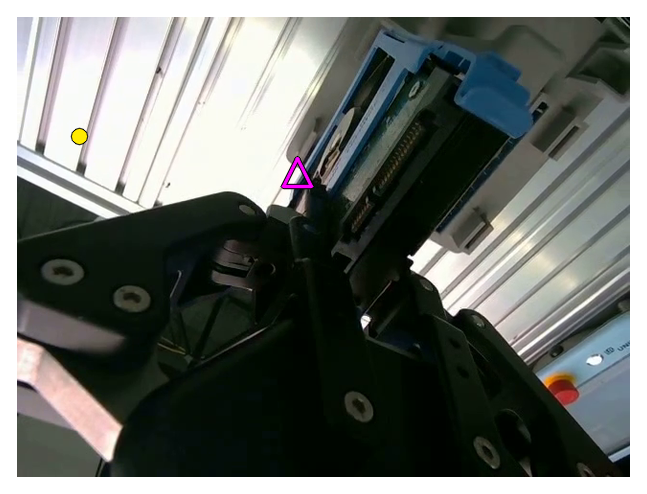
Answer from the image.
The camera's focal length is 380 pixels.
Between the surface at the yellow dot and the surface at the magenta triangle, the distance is 211 mm.
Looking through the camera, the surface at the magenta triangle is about 369 mm away.
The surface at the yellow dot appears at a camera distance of 360 mm.
